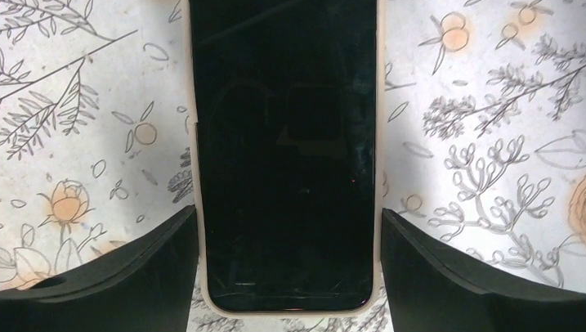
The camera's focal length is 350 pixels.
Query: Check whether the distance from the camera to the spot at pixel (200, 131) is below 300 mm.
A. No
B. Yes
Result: B
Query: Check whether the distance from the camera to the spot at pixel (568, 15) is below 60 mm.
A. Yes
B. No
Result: B
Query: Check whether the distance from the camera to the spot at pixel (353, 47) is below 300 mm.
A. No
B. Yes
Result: B
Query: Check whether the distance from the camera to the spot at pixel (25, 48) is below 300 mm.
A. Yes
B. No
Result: A
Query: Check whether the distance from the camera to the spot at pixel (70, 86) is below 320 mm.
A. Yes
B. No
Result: A
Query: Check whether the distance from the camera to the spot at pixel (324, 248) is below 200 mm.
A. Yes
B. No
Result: A
